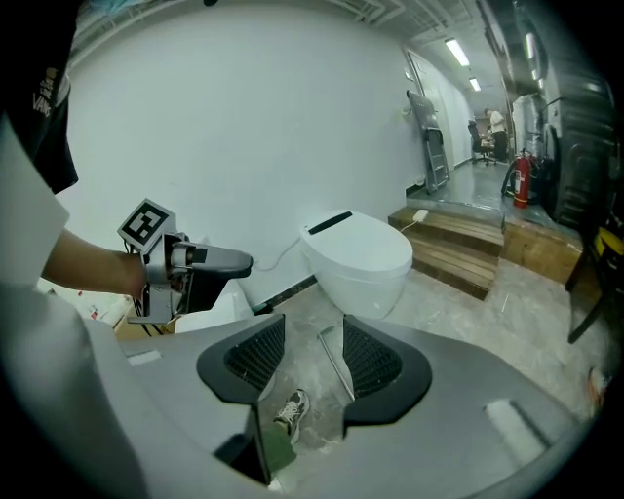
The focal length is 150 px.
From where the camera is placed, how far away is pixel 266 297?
3.365 feet

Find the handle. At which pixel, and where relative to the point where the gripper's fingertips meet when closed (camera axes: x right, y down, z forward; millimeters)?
(334,365), offset (117, 547, 492)

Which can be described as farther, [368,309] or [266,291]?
[266,291]

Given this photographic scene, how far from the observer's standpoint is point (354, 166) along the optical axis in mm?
1027

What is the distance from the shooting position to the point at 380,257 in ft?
1.718

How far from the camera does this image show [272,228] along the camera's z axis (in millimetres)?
898

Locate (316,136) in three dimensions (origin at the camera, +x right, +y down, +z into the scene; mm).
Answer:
(25, -699, 836)

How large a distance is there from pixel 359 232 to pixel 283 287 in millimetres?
694

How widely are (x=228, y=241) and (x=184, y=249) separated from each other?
718 mm

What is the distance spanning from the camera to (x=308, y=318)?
2.990ft

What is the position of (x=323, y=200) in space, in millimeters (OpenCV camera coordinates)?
(74, -305, 998)

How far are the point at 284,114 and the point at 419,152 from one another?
1605mm

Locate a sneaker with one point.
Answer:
(290, 409)

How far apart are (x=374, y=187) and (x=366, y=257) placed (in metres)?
0.895

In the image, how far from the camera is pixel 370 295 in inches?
22.10

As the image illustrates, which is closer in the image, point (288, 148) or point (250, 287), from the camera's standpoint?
point (288, 148)

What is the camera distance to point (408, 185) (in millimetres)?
1389

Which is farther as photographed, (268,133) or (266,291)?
(266,291)

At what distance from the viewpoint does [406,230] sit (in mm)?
1219
